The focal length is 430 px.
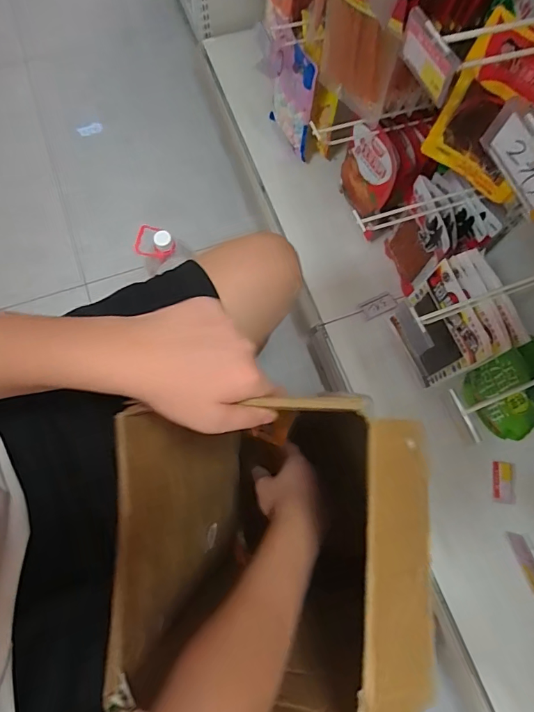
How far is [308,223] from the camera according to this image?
1236 millimetres

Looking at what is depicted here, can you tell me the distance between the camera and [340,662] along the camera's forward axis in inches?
15.99

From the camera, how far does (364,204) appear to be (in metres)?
0.921

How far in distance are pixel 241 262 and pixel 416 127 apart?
0.556 metres

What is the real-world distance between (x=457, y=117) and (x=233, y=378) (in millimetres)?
522

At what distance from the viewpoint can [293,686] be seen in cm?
39.6

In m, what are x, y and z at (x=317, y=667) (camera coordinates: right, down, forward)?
(0.047, 0.292, 0.411)

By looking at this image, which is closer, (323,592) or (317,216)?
(323,592)

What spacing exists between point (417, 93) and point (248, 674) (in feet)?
2.635

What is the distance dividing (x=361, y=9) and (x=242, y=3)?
756mm

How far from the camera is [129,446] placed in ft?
1.253

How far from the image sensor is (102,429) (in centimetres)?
46.7

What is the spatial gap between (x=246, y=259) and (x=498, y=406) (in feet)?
1.616

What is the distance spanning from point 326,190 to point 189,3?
0.806 metres

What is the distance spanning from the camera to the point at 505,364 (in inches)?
27.29

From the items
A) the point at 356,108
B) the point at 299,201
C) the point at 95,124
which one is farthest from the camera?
the point at 95,124

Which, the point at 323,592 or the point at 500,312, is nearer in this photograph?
the point at 323,592

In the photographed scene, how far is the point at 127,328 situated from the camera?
0.307 metres

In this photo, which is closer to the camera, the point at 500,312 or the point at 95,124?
the point at 500,312

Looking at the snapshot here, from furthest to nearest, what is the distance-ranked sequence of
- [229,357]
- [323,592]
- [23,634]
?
[323,592], [23,634], [229,357]

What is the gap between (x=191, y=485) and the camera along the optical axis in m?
0.503

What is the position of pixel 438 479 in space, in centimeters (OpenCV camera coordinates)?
(39.9, 28.6, 101.2)

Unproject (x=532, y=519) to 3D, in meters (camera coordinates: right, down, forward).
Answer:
(0.562, 0.345, 0.918)
